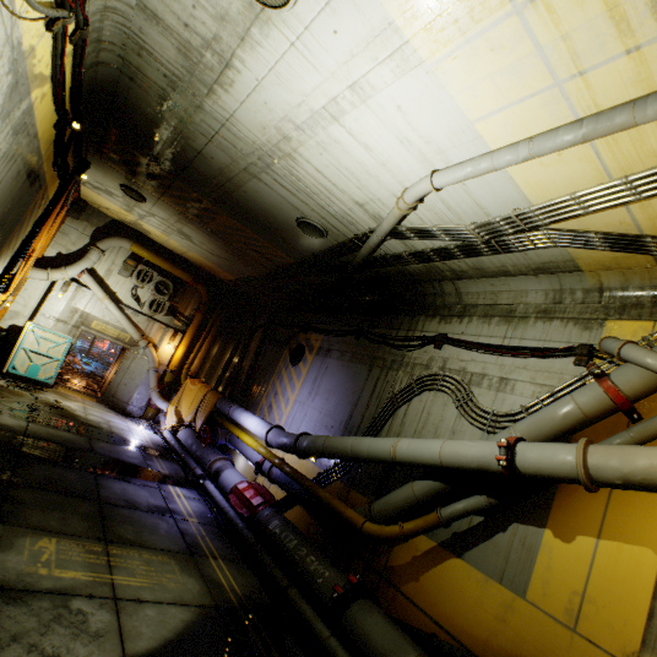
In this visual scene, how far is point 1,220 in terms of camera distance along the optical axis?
7.11 metres

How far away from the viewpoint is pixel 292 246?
11.2m

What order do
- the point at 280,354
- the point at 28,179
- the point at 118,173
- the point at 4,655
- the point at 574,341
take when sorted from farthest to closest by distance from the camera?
the point at 280,354 > the point at 118,173 > the point at 28,179 > the point at 574,341 > the point at 4,655

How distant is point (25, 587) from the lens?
4.51 m

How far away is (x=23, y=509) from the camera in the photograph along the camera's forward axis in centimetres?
611

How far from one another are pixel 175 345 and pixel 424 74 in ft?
52.0

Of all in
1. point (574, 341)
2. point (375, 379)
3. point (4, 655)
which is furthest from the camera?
point (375, 379)

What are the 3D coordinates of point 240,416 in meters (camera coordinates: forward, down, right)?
(12.03, 2.71, -2.70)

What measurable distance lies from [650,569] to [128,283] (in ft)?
59.7

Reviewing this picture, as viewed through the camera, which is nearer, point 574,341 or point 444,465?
point 444,465

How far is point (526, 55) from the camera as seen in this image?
393cm

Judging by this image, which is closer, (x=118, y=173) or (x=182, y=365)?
(x=118, y=173)

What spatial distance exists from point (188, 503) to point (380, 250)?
760cm

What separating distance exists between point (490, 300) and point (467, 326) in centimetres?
72

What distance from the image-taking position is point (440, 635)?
20.0 ft

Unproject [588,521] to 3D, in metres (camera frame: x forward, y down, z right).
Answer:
(5.38, 2.68, 3.61)

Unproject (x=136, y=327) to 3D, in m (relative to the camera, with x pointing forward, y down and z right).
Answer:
(16.74, -0.01, -8.16)

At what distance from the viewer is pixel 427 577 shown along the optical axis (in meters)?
6.69

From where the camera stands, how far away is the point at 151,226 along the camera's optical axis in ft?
50.2

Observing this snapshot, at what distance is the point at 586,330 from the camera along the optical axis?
261 inches

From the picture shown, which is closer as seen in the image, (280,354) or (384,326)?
(384,326)

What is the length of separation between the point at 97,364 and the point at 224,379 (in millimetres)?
15446

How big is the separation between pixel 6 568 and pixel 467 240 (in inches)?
319
